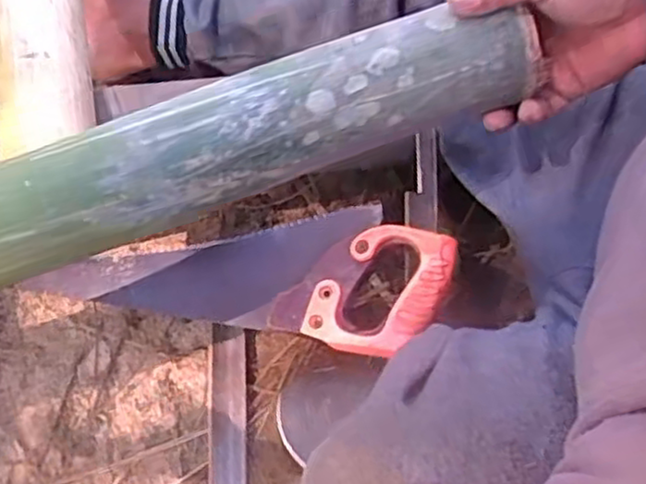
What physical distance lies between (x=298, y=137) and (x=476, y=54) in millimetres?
120

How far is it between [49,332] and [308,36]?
0.388 metres

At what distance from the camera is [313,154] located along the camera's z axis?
451mm

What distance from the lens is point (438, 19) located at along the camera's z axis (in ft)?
1.494

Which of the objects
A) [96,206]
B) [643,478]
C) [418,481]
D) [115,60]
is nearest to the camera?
[643,478]

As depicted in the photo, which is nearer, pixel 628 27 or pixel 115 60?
pixel 628 27

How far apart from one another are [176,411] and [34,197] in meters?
0.336

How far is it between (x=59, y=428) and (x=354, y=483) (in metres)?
0.479

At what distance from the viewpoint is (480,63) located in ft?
1.463

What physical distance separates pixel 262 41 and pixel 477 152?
0.775 ft

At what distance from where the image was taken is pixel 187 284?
2.231 ft

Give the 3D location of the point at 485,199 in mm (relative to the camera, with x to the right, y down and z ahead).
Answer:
(134, -35, 600)

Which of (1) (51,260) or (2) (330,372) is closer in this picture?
(1) (51,260)

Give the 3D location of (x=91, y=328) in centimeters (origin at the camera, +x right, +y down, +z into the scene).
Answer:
(-23.3, 8.7, 71.4)

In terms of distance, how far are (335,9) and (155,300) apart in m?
0.318

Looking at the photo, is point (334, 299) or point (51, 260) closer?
point (51, 260)

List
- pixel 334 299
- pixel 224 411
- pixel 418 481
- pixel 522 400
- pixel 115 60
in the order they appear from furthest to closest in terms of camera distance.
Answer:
pixel 115 60 → pixel 224 411 → pixel 334 299 → pixel 522 400 → pixel 418 481

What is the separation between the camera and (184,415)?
692mm

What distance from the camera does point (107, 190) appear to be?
0.424 metres

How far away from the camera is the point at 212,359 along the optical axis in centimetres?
71.1

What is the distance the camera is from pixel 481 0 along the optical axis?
1.440 feet

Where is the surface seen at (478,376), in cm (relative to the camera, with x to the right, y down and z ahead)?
(7.0, 6.1, 32.9)

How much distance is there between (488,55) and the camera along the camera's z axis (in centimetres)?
44.7
